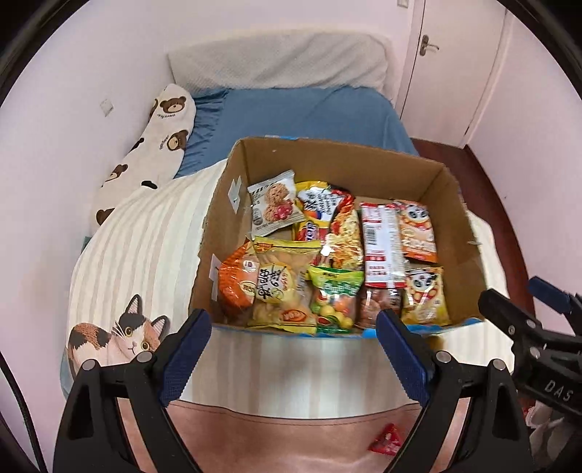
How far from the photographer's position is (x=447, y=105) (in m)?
1.250

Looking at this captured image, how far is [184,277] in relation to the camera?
296 mm

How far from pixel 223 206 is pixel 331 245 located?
14.8cm

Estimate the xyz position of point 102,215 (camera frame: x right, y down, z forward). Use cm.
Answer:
(-78.9, -12.5, 67.3)

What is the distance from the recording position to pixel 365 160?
30.1 cm

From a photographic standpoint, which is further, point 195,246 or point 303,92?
point 303,92

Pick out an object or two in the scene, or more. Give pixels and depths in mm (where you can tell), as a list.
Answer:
- blue sheet [309,113]: 1059 mm
- bear-print bolster [153,146]: 912 mm
- grey pillow [280,60]: 1080 mm
- open cardboard box [455,218]: 265 mm
- white door [455,66]
- green candy bag [335,298]: 265 mm

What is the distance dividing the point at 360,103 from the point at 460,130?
1242 mm

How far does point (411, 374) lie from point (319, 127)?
1128mm

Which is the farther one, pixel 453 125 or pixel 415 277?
pixel 453 125

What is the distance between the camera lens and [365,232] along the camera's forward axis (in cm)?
30.0

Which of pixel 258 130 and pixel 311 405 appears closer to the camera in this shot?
pixel 311 405

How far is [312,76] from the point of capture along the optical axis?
1.176m

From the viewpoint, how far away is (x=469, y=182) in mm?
1387

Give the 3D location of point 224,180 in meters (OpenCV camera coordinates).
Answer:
(-0.083, -0.081, 0.258)

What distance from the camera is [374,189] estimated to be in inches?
13.76

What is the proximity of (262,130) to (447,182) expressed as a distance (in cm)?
95.7

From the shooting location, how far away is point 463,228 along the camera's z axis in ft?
0.812
